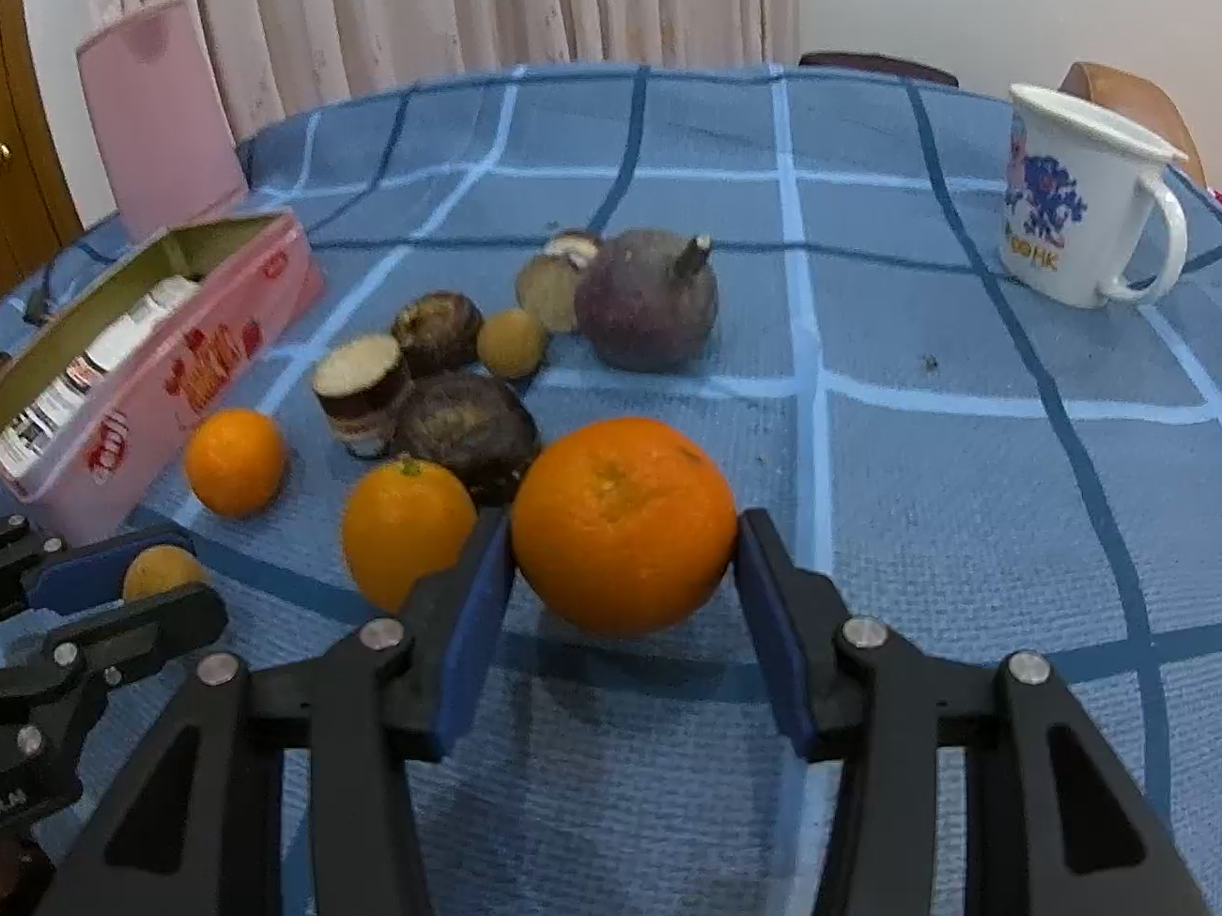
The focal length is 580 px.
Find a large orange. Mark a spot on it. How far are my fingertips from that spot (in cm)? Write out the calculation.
Where the fingertips would meet: pixel (624, 538), depth ≈ 12.9 cm
Large orange: pixel (624, 489), depth ≈ 10.4 cm
Ahead = object depth - fingertip depth = 10.4 - 12.9 = -2.5 cm
Right of the fingertips ≈ 0.0 cm
Down from the fingertips ≈ -1.6 cm
Straight-line distance = √(ahead² + right² + down²) = √((-2.5)² + 0.0² + (-1.6)²) = 3.0 cm
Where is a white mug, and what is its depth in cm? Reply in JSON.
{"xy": [1070, 207], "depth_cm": 19.9}
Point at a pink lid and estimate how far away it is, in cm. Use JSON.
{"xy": [159, 113], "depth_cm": 33.6}
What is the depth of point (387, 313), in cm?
25.2
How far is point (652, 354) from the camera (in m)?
0.19
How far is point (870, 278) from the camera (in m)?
0.24
